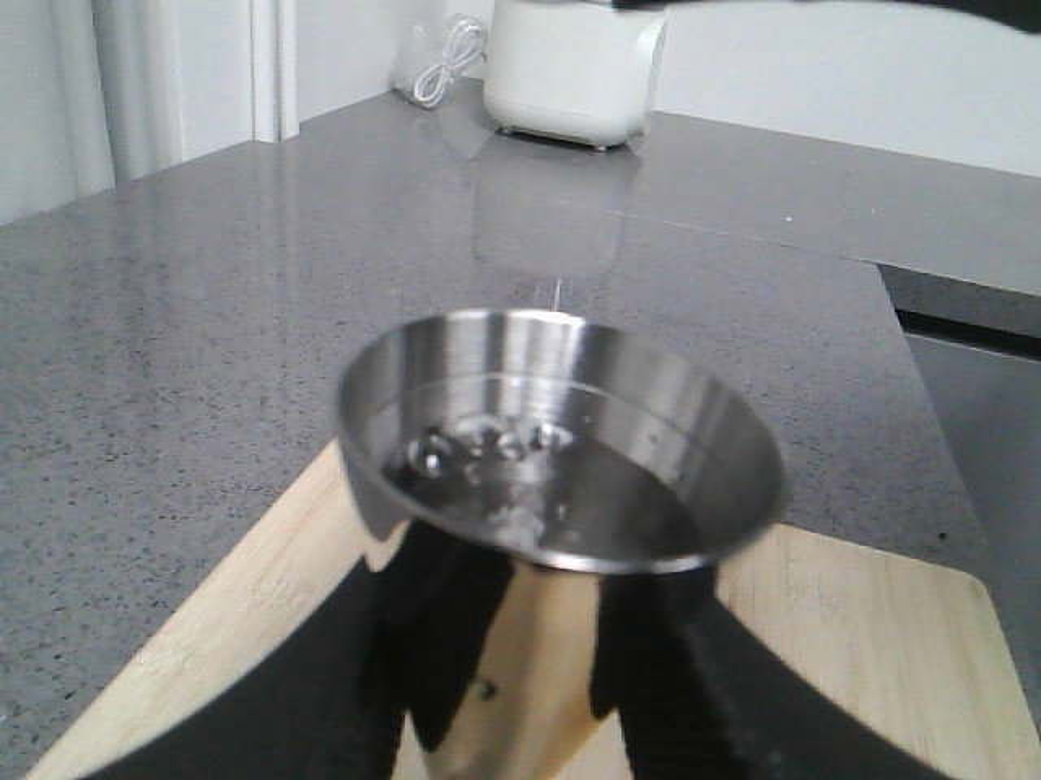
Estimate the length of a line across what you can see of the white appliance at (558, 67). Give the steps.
Actual size ≈ 20.5 cm
Endpoints: (486, 57), (655, 82)
Apparent size = √((655 − 486)² + (82 − 57)²) = 171 px
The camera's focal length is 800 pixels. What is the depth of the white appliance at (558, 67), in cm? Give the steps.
Distance = focal length × actual size / apparent size = 800 × 20.5 / 171 = 95.9 cm
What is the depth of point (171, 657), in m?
0.246
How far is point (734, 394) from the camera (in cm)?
9.1
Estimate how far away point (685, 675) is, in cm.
8.9
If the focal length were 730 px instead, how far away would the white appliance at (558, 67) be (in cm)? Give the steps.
Distance = focal length × actual size / apparent size = 730 × 20.5 / 171 = 87.5 cm
